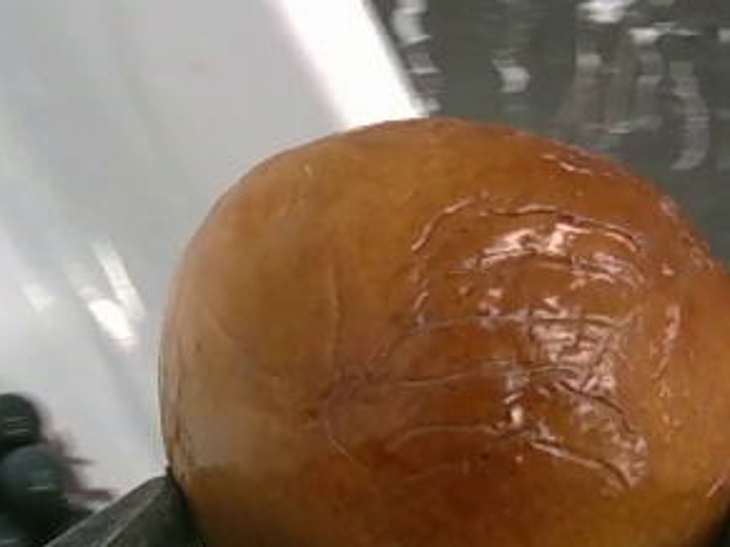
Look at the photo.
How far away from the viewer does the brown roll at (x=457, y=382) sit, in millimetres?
Estimated at 111 mm.

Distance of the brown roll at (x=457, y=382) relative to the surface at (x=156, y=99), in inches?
They're about 7.9 in apart.

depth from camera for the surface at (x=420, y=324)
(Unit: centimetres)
Somewhere near 11.2 cm.

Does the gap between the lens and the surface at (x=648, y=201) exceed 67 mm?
Yes.

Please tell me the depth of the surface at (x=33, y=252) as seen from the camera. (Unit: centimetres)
I'd estimate 32.1 cm.

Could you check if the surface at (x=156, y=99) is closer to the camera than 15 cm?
No.

